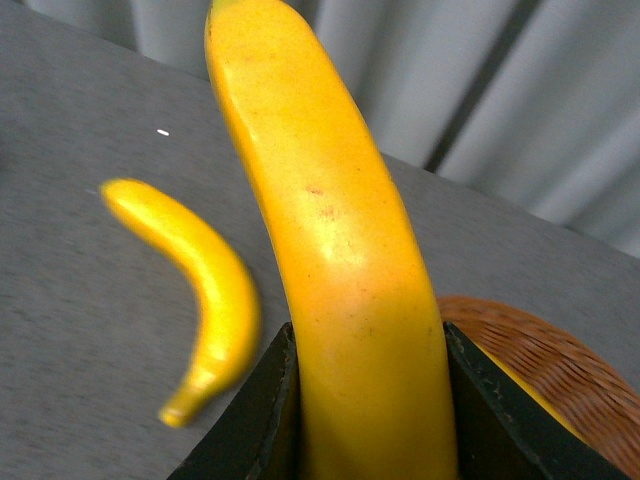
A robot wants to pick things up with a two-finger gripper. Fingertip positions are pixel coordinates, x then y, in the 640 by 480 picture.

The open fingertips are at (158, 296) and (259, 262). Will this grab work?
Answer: Yes

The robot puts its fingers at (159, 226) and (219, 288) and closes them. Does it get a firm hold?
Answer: No

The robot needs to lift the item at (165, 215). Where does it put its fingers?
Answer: [[167, 291], [252, 267]]

